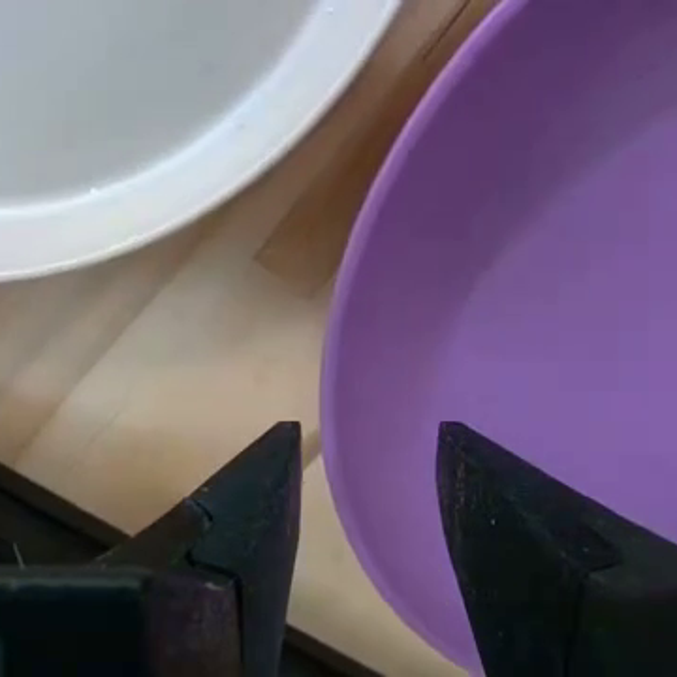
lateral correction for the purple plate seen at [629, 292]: Right
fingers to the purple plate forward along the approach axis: 4 centimetres
